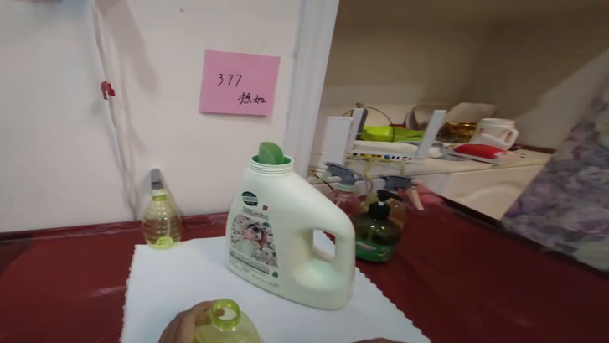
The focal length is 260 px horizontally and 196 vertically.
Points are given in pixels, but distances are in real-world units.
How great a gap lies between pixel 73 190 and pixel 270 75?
0.479 meters

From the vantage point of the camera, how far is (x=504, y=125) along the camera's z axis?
1048mm

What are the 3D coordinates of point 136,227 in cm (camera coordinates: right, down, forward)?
(-34.7, 16.3, 49.3)

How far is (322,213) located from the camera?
1.154ft

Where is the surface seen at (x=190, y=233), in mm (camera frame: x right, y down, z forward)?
(-224, 171, 506)

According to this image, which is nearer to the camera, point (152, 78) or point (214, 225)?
point (152, 78)

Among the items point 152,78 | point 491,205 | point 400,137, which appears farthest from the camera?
point 491,205

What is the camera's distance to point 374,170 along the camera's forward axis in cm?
80.7

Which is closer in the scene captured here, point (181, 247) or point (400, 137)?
point (181, 247)

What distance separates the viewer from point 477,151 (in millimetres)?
1002

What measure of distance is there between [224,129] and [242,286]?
358 millimetres

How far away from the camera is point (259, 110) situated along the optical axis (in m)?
0.505

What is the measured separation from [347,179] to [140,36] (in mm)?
490

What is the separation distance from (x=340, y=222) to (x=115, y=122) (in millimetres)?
409

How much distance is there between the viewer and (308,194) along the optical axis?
35.0 centimetres

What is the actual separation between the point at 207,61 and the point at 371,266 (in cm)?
54.0

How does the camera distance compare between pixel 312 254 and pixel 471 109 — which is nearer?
pixel 312 254

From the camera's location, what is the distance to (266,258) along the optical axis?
38.6cm

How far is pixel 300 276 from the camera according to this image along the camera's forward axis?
389 millimetres

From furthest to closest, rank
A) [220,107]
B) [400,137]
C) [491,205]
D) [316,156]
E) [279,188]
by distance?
[491,205], [400,137], [316,156], [220,107], [279,188]

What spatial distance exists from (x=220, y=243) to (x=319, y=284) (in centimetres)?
19.6

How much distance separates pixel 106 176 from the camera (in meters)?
0.422

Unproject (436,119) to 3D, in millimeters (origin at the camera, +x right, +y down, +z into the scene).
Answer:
(307, -177, 811)
